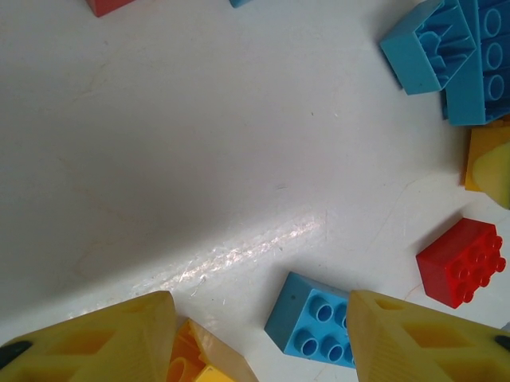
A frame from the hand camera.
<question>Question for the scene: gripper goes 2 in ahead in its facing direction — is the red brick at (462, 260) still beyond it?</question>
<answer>Yes.</answer>
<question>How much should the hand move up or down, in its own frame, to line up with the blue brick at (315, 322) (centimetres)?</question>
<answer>Down: 4.2 cm.</answer>
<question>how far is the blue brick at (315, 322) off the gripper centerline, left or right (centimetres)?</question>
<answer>Right: 2.5 cm.</answer>
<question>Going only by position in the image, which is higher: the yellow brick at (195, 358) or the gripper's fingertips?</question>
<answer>The gripper's fingertips.</answer>
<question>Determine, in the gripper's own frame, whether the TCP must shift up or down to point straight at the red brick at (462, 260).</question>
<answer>Down.</answer>
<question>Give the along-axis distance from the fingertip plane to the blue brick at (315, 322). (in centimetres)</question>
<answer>3.1 cm.</answer>
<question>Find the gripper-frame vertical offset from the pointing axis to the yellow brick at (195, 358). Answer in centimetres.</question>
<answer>Down: 3.3 cm.</answer>
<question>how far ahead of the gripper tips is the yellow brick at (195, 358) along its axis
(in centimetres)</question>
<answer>0.7 cm.</answer>
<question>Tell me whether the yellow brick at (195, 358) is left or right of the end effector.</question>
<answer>Left.</answer>
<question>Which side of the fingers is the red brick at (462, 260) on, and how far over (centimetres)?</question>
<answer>Right: 11.7 cm.</answer>
